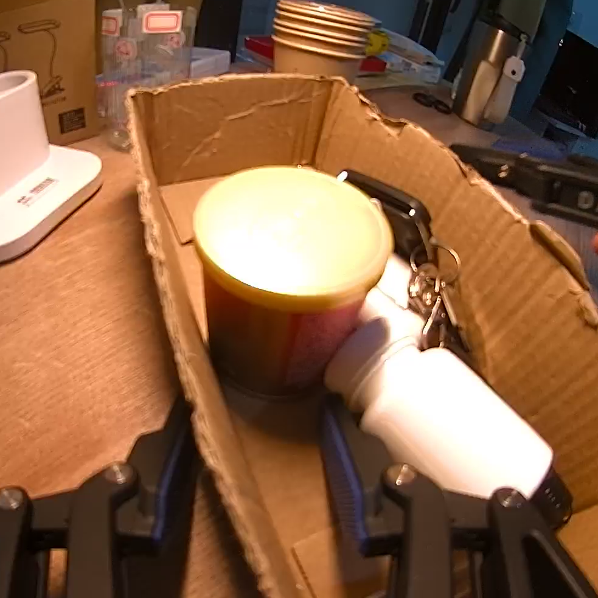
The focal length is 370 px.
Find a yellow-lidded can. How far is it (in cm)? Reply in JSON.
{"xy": [293, 249], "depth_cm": 9.4}
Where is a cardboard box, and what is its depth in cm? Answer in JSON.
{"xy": [547, 348], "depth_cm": 11.0}
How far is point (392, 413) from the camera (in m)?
0.100
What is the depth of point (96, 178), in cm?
19.6
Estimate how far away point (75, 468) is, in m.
0.109
